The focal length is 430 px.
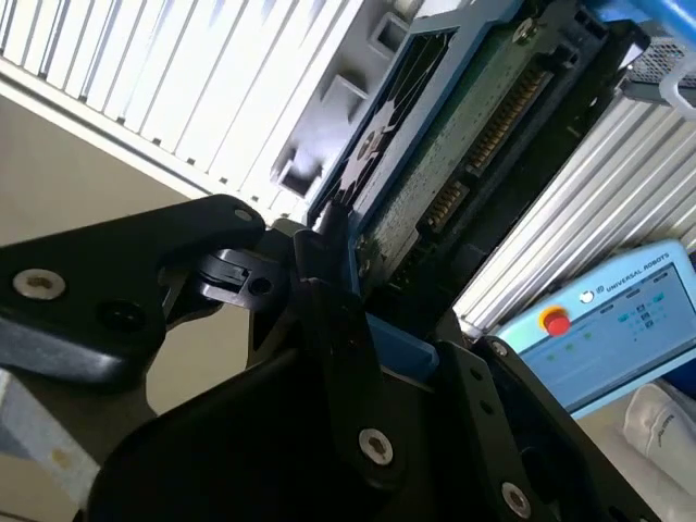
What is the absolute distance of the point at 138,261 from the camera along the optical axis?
0.265ft

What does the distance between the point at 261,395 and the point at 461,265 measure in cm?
6.3

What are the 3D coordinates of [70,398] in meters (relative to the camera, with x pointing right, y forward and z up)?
(-0.040, 0.062, -0.020)

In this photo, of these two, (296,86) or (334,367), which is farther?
(296,86)

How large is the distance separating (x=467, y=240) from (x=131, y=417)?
0.278 ft

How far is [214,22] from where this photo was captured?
1.361 ft

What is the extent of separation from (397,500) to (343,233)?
0.087 meters

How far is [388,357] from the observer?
0.349ft

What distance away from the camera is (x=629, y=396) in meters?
0.932

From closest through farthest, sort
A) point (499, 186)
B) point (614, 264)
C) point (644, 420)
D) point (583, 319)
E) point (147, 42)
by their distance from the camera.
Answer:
point (499, 186), point (147, 42), point (614, 264), point (583, 319), point (644, 420)

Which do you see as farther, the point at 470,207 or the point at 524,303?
the point at 524,303

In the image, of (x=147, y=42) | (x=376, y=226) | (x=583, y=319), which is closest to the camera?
(x=376, y=226)

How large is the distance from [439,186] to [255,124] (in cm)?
39.2

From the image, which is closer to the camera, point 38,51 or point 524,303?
point 38,51

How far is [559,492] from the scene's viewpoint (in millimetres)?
91

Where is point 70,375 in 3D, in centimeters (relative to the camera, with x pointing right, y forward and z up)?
(-4.1, 6.3, -1.7)

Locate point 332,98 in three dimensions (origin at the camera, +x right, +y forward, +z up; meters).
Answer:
(-0.014, 0.443, 0.165)

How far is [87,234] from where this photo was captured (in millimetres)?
80

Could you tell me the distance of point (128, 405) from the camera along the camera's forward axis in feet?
0.216

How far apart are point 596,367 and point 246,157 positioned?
541 mm

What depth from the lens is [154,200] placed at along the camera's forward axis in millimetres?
503

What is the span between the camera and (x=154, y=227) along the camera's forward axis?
91 mm

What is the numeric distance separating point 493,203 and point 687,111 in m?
0.332
